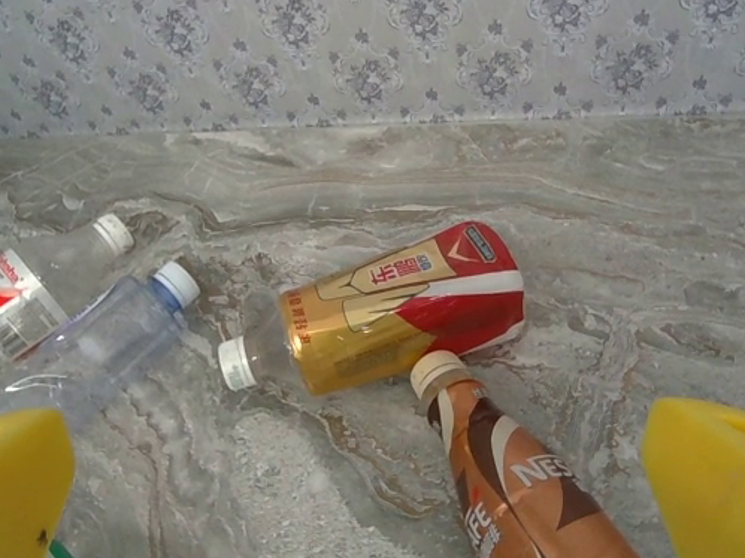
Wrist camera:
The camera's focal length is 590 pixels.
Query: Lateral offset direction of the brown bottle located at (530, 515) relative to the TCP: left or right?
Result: right
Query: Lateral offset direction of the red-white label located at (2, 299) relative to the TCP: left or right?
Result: left
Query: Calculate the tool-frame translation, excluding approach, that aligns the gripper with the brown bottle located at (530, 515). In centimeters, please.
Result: right by 7.5 centimeters and down by 15.0 centimeters
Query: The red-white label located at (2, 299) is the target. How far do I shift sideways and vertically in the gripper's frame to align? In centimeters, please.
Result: left by 23.6 centimeters and down by 14.8 centimeters
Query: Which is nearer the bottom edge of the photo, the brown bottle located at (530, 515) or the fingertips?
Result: the brown bottle located at (530, 515)
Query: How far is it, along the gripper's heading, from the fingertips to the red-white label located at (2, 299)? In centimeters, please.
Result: around 25.9 centimeters
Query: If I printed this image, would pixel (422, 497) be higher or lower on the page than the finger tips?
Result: lower
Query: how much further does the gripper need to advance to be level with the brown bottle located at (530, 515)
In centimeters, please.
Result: around 9.7 centimeters
